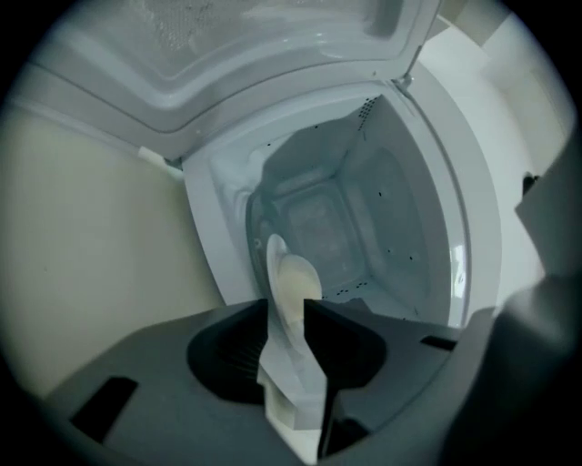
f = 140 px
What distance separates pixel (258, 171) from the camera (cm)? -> 19.4 cm
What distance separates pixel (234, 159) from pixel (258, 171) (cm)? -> 6.6 cm
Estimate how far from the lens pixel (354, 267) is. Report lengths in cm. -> 32.9 cm
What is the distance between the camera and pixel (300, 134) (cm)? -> 14.6 cm
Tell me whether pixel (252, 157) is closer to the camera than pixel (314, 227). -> Yes
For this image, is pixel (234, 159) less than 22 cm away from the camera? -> Yes
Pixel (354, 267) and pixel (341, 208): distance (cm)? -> 15.3 cm
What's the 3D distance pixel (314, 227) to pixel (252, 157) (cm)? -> 22.8 cm
